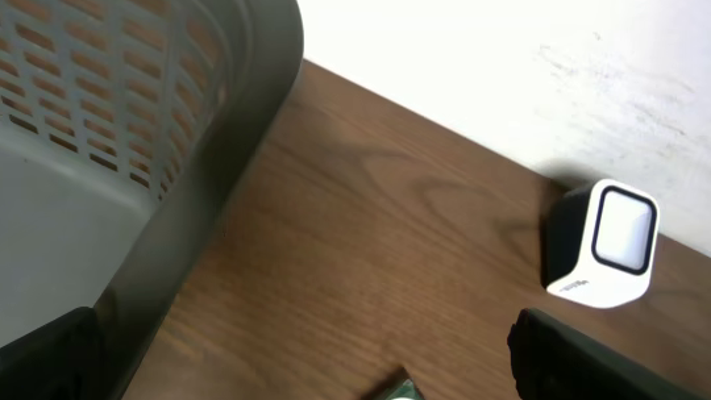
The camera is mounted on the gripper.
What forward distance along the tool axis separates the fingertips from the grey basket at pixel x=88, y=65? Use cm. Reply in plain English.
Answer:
Measured along the approach axis, the fingertips are short of the grey basket at pixel x=88, y=65 by 18.2 cm.
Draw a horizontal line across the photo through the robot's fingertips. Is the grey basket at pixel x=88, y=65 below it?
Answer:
No.
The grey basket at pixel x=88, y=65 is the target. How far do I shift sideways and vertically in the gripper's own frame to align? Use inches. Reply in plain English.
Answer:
The in-plane displacement from the gripper axis to the grey basket at pixel x=88, y=65 amounts to 4.9 in to the left and 1.0 in up.
